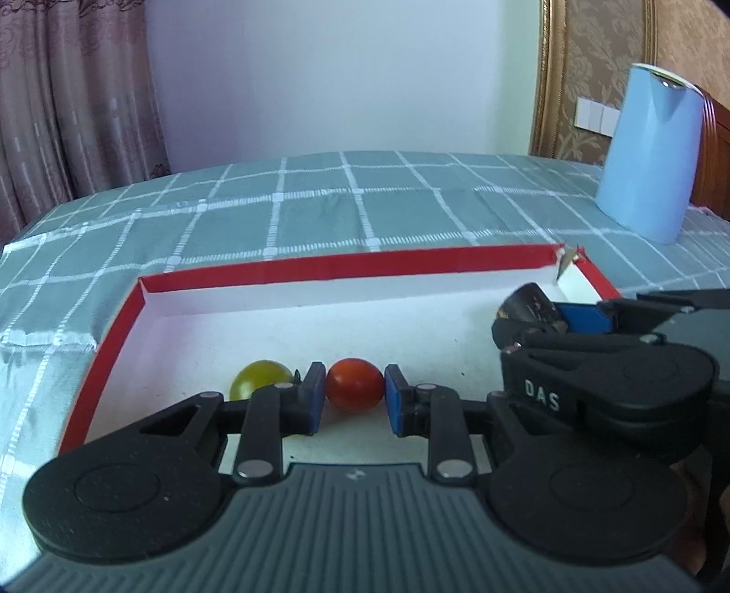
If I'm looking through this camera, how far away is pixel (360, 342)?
197 millimetres

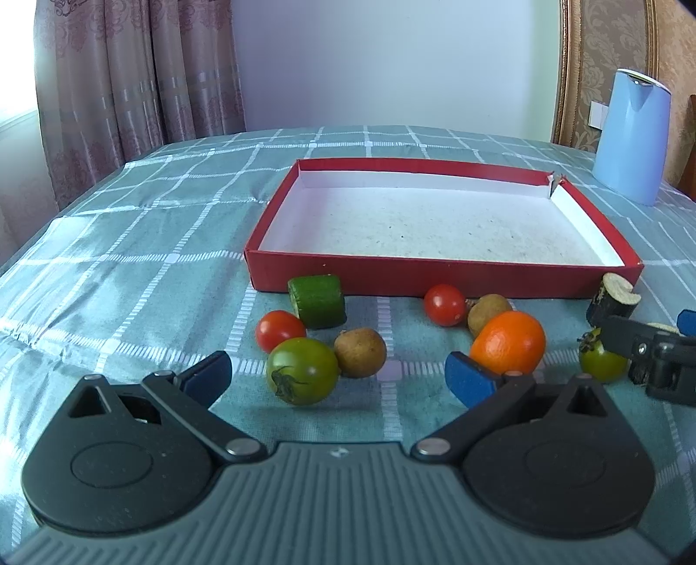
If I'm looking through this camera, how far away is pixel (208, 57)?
967 millimetres

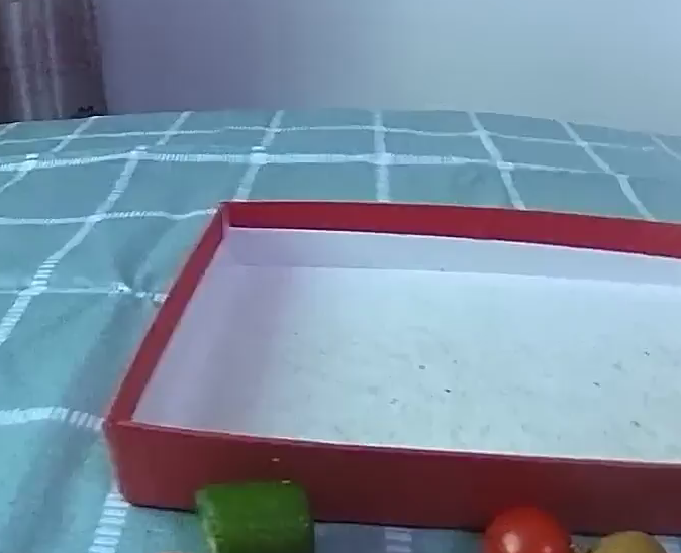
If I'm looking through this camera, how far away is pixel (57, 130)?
665 millimetres

